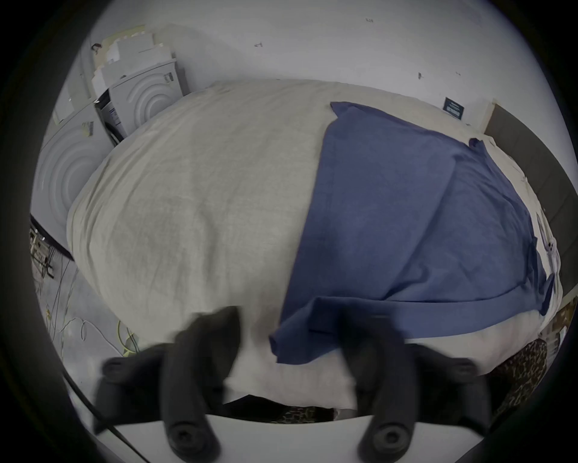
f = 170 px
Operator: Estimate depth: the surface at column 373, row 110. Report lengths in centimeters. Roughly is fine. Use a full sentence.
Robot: In this image, the depth of the surface at column 373, row 110 is roughly 30 centimeters.
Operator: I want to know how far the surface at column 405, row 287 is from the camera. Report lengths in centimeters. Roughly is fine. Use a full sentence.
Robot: The depth of the surface at column 405, row 287 is 14 centimeters.
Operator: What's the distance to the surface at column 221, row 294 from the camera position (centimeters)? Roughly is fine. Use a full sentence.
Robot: The camera is separated from the surface at column 221, row 294 by 13 centimeters.
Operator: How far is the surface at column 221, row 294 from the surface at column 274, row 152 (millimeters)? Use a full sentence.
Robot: Taking depth into account, the surface at column 221, row 294 and the surface at column 274, row 152 are 197 millimeters apart.
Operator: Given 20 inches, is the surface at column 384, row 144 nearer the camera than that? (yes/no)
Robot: Yes.
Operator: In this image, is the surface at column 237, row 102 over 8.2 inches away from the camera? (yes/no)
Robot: Yes.
